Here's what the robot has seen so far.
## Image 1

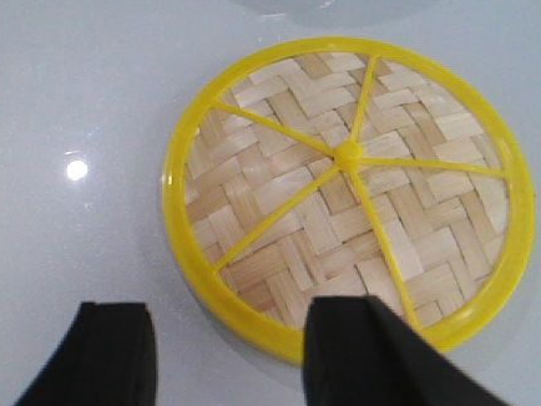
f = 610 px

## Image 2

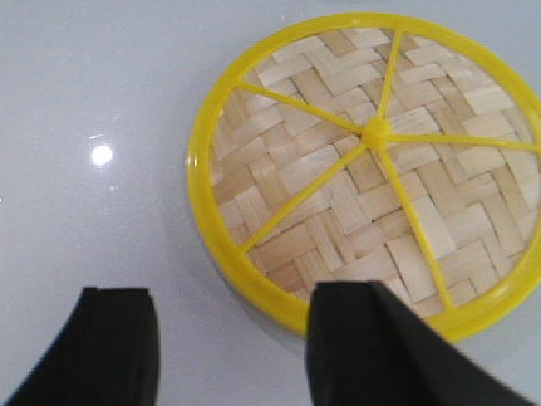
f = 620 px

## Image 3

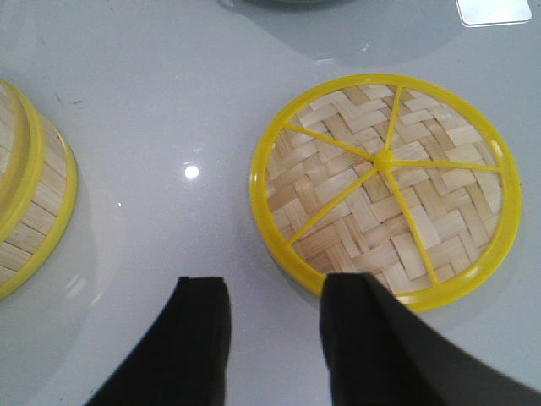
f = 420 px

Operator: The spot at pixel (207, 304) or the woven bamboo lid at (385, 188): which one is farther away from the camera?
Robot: woven bamboo lid at (385, 188)
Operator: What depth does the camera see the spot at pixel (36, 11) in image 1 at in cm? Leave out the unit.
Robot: 45.4
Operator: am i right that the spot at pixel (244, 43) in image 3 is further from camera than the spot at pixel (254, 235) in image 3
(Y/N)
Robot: Y.
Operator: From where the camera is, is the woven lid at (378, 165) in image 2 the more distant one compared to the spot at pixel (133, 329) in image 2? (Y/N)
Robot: Y.
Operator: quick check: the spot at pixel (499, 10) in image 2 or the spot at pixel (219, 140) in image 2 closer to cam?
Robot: spot at pixel (219, 140) in image 2
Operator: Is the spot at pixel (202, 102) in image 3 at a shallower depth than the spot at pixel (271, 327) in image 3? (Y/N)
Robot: N.
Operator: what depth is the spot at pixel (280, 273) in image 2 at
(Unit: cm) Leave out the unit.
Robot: 34.4
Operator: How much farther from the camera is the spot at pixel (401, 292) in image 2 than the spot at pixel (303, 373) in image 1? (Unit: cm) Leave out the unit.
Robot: 22.0
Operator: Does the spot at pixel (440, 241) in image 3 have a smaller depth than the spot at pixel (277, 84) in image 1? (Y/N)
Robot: Y.
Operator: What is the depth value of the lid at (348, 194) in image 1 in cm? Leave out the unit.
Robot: 35.2
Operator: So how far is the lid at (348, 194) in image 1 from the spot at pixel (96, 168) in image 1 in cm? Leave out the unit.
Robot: 16.6
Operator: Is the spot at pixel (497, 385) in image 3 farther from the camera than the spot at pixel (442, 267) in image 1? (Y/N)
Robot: N.
